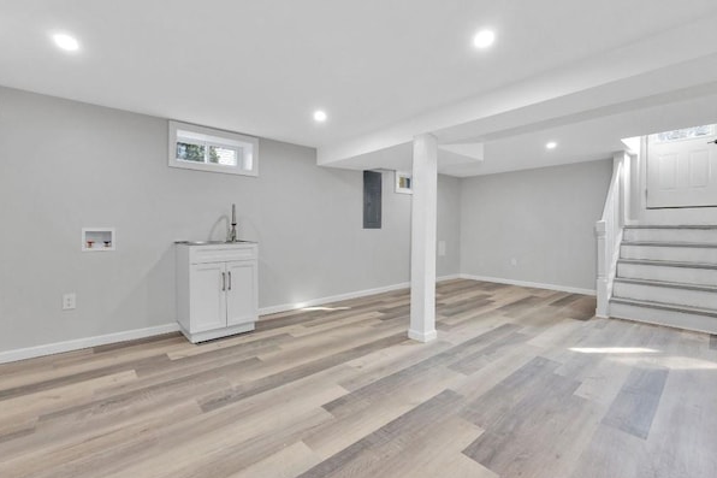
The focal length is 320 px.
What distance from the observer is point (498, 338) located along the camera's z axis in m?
3.28

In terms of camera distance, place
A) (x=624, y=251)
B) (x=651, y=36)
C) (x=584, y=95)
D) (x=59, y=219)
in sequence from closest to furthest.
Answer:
(x=651, y=36) < (x=584, y=95) < (x=59, y=219) < (x=624, y=251)

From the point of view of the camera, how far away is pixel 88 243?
10.1 ft

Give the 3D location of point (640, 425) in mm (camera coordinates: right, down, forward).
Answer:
(1635, 1081, 1865)

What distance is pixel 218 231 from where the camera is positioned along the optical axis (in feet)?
12.6

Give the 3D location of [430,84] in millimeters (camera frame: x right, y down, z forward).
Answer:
(577, -1243, 2592)

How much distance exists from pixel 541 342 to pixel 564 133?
2.40m

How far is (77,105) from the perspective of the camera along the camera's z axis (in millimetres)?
3004

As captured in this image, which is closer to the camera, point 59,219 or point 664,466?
point 664,466

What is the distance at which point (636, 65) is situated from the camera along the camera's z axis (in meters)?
1.96

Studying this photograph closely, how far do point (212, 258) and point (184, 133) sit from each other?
150cm

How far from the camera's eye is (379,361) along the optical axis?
2.74 meters

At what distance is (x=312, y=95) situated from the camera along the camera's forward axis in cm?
285

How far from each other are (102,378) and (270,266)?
82.3 inches

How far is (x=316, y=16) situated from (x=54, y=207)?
2904 mm

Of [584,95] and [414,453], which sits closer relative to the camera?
[414,453]

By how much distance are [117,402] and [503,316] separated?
13.0 ft

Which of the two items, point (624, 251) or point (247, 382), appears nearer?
point (247, 382)

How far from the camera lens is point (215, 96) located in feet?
9.39

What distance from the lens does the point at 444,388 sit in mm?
2305

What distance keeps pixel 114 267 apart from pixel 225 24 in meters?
2.60

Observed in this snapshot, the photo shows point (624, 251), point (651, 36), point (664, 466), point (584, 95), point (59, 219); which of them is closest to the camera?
point (664, 466)

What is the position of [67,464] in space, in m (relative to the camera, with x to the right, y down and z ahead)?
(-1.41, 1.09, 1.59)
